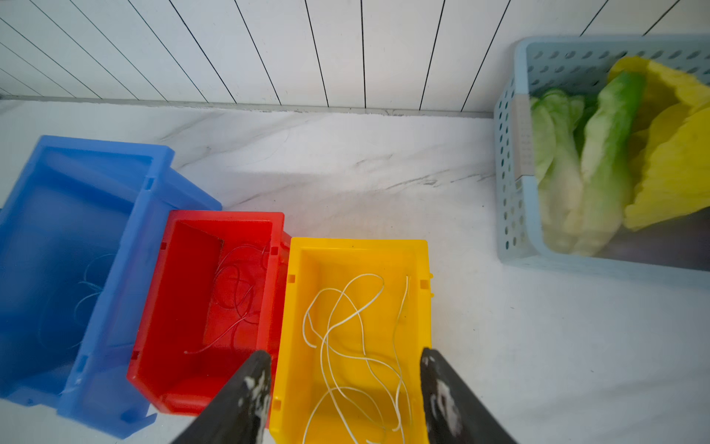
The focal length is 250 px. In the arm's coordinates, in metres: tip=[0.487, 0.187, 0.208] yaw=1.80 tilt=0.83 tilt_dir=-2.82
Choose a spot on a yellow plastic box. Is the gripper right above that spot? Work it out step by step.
Yellow plastic box: at (385, 258)
Where the gripper would land: (363, 338)
Gap right in the image ≈ 0.024 m
Gap up in the image ≈ 0.068 m
Image right, in the arm's axes = (cos(yaw), sin(yaw)) = (cos(1.80), sin(1.80)) = (-0.227, 0.974)
Image up, in the arm's axes = (-sin(yaw), cos(yaw)) = (-0.974, -0.227)
Move = gap right · image right + gap up · image up = 0.024 · (-0.227, 0.974) + 0.068 · (-0.974, -0.227) = (-0.072, 0.008) m
Goal = tip + move = (0.487, 0.187) + (-0.072, 0.008) = (0.415, 0.195) m
Length of the move = √((-0.072)² + 0.008²) = 0.072 m
Lined up (within 0.02 m)? 0.072 ≥ 0.02, so no
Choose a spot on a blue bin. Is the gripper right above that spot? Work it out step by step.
Blue bin: at (92, 199)
Where the gripper would land: (363, 338)
Gap right in the image ≈ -0.319 m
Gap up in the image ≈ 0.139 m
Image right, in the arm's axes = (cos(yaw), sin(yaw)) = (cos(1.80), sin(1.80)) = (-0.227, 0.974)
Image up, in the arm's axes = (-sin(yaw), cos(yaw)) = (-0.974, -0.227)
Move = gap right · image right + gap up · image up = -0.319 · (-0.227, 0.974) + 0.139 · (-0.974, -0.227) = (-0.063, -0.342) m
Goal = tip + move = (0.487, 0.187) + (-0.063, -0.342) = (0.424, -0.155) m
Length of the move = √((-0.063)² + (-0.342)²) = 0.348 m
Lined up (within 0.02 m)? 0.348 ≥ 0.02, so no
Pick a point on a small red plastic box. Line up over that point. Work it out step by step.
Small red plastic box: at (223, 258)
Where the gripper would land: (363, 338)
Gap right in the image ≈ -0.173 m
Gap up in the image ≈ 0.083 m
Image right, in the arm's axes = (cos(yaw), sin(yaw)) = (cos(1.80), sin(1.80)) = (-0.227, 0.974)
Image up, in the arm's axes = (-sin(yaw), cos(yaw)) = (-0.974, -0.227)
Move = gap right · image right + gap up · image up = -0.173 · (-0.227, 0.974) + 0.083 · (-0.974, -0.227) = (-0.042, -0.187) m
Goal = tip + move = (0.487, 0.187) + (-0.042, -0.187) = (0.445, 0.000) m
Length of the move = √((-0.042)² + (-0.187)²) = 0.192 m
Lined up to begin with (within 0.02 m)? 0.192 ≥ 0.02, so no
